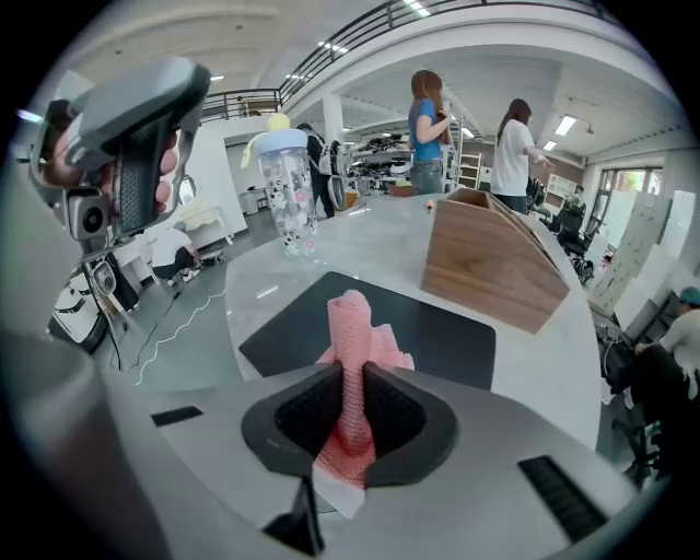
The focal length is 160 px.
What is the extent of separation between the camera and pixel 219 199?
2331 mm

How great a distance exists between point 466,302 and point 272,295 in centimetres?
25.8

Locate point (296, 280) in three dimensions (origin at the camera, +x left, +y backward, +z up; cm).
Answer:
(8.7, -25.1, 0.1)

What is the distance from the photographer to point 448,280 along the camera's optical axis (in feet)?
0.58

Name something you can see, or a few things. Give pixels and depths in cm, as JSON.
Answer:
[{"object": "cloth", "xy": [357, 334], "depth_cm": 10.1}, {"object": "book", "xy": [443, 334], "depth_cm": 13.9}]

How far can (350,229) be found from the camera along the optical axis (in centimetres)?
41.6

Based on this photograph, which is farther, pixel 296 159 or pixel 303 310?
pixel 296 159

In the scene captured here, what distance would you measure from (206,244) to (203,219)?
552 mm

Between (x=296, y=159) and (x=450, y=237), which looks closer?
(x=450, y=237)

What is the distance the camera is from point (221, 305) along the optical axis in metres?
1.38

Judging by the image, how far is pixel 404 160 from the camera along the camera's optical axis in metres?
2.07

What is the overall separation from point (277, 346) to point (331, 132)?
12.091ft

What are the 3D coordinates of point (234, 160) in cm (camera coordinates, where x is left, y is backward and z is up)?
(292.5, -302.6, 301.2)

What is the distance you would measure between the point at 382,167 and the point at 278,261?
2.66 meters

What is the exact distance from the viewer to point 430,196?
0.77 metres

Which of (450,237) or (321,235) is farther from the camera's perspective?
(321,235)

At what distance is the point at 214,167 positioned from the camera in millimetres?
2061

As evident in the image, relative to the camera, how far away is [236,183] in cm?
329.6
